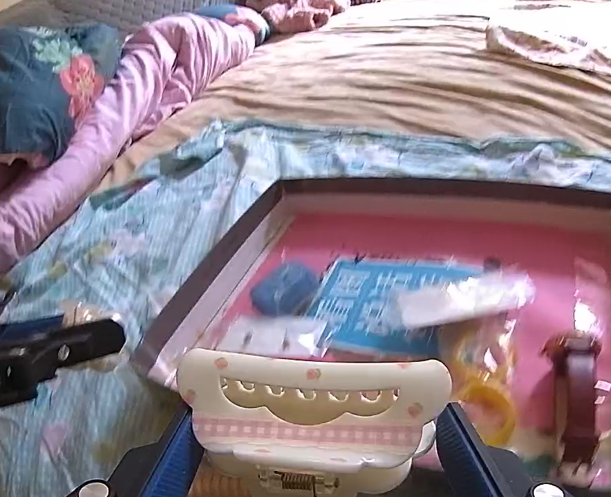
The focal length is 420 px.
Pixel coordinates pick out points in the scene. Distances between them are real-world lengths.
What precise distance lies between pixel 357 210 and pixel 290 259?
0.076 m

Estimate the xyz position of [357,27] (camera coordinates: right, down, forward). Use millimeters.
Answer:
(155, -699, 1181)

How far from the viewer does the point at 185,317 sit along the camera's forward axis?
0.986 ft

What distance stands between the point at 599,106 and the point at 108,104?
0.828m

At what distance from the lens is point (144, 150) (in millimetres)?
792

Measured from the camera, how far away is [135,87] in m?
0.801

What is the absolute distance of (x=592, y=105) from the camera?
439 millimetres

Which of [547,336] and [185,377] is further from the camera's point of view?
[547,336]

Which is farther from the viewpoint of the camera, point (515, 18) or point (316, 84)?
point (515, 18)

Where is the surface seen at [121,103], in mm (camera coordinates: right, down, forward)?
(-371, -303, 759)

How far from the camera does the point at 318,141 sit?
54.0 centimetres

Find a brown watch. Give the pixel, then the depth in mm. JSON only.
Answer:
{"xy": [577, 402], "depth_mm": 143}

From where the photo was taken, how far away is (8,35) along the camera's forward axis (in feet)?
1.767

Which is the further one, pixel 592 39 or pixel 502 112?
pixel 592 39

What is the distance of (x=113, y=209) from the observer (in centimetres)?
56.3

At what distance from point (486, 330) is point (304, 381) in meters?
0.159

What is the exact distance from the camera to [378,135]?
498 millimetres

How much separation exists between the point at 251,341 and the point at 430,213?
185 millimetres
